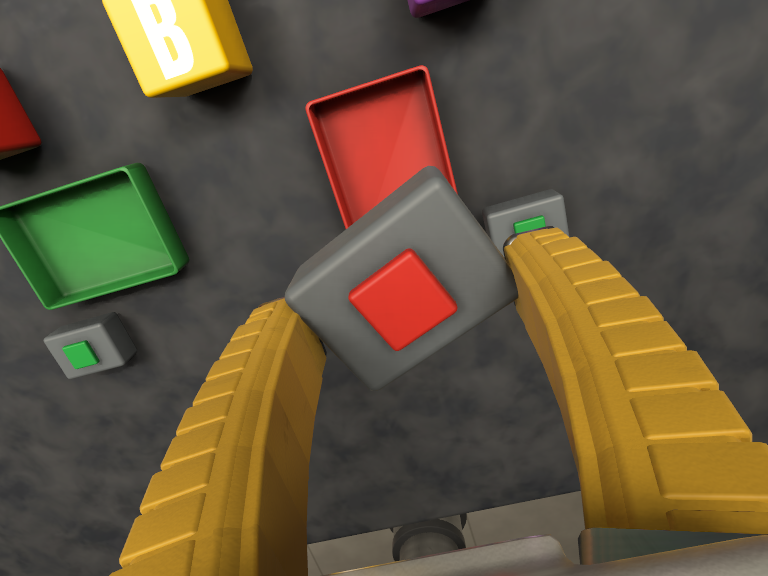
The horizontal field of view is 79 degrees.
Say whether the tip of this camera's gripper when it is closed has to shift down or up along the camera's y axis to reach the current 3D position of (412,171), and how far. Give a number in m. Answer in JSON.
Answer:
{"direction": "up", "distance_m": 0.108}

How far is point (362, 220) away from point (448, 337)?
0.05 m

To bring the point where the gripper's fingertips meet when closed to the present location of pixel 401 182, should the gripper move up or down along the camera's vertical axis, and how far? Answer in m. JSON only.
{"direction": "up", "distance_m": 0.099}

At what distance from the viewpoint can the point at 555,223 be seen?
400mm

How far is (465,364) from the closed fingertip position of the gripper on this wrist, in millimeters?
340

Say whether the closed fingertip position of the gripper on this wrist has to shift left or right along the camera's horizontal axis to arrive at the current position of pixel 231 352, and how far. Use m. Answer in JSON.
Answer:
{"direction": "left", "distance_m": 0.054}

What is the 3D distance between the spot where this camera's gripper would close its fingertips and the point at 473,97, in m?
0.28

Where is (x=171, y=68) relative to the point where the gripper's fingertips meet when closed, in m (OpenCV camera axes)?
(-0.157, -0.158, 0.157)

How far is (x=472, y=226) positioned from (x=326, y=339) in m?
0.06

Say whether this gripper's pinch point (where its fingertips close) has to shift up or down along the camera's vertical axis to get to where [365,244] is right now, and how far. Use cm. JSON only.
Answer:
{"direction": "up", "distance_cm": 1.9}

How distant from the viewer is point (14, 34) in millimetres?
379

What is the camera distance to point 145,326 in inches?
18.96

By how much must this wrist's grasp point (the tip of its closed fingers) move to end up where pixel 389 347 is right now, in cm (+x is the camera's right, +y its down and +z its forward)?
(-0.8, 1.4, -0.8)

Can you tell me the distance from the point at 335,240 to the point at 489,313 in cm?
6.0

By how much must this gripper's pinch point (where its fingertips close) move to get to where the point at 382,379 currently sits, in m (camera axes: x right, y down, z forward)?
(-0.010, 0.026, -0.003)

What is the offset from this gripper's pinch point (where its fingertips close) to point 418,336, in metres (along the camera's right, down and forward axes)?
(0.002, 0.010, -0.016)

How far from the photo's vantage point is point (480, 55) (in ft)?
1.24

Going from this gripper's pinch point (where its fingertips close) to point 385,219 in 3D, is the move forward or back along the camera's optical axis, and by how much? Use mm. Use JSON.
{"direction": "back", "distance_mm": 24}

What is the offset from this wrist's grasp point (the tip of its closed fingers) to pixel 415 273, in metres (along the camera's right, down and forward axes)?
(0.000, -0.010, -0.025)

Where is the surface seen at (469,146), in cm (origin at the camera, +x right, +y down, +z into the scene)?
(7.4, -12.3, 40.6)
